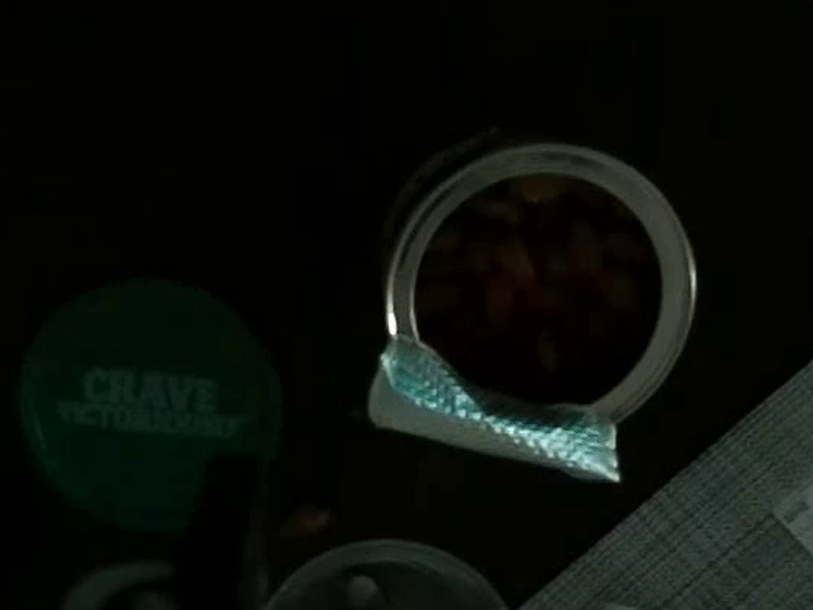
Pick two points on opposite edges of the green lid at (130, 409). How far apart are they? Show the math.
Physical size ≈ 8.6 cm
Endpoints: (48, 481), (235, 317)
Apparent size = √((235 − 48)² + (481 − 317)²) = 249 px
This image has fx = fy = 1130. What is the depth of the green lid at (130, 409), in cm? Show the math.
Depth = focal length × physical size ÷ apparent size = 1130 × 8.6 ÷ 249 = 39.0 cm
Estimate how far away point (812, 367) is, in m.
0.381
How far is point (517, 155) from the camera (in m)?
0.301
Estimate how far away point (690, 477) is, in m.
0.390
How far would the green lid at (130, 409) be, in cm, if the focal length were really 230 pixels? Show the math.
Depth = focal length × physical size ÷ apparent size = 230 × 8.6 ÷ 249 = 7.9 cm
